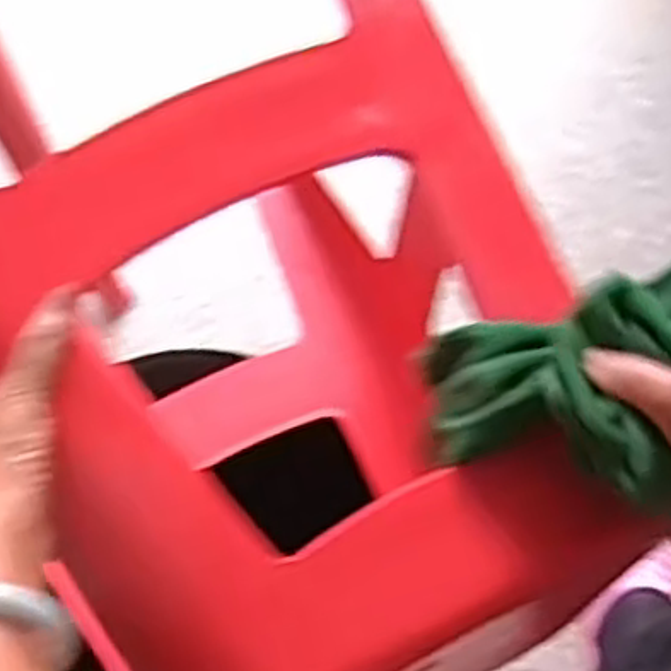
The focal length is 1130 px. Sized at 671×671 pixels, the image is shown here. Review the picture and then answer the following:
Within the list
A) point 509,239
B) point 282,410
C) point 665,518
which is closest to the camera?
point 665,518

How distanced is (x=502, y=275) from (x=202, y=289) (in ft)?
2.640

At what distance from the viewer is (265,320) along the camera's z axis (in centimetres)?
129.9

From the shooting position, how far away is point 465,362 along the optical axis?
54.8cm

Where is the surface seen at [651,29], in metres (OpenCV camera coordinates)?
(0.405, -0.390, 1.587)

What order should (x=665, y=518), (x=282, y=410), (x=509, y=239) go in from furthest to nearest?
(x=282, y=410)
(x=509, y=239)
(x=665, y=518)

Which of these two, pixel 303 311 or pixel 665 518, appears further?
pixel 303 311

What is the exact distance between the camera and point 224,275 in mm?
1351

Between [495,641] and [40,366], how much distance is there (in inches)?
14.48

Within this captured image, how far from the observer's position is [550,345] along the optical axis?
0.515 m

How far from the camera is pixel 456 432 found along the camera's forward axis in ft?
1.760

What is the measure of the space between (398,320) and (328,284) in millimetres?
71

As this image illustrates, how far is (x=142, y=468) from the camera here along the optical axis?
1.670ft

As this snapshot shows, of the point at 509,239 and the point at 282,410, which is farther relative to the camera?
the point at 282,410

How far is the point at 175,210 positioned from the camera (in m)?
0.584

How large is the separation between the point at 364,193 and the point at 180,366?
193 mm

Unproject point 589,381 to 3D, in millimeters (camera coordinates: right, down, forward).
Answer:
(106, 21, 490)

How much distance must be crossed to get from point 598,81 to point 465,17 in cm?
21.3

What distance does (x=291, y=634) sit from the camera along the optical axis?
18.86 inches

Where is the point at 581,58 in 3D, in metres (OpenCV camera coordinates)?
(0.321, -0.361, 1.607)

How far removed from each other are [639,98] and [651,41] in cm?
7.4

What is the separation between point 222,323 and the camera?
1308mm
